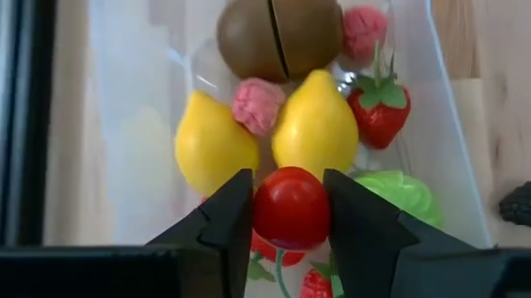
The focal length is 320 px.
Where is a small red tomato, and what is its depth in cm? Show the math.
Position in the image: (292, 206)
Endpoints: (291, 167), (291, 249)
Size in the image = 249 - 167 = 82 px
Actual size ≈ 2.4 cm
Depth = focal length · actual size / size in the image = 320 · 2.4 / 82 = 9.4 cm
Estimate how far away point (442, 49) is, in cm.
18.2
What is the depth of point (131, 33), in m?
0.212
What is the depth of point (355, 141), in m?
0.150
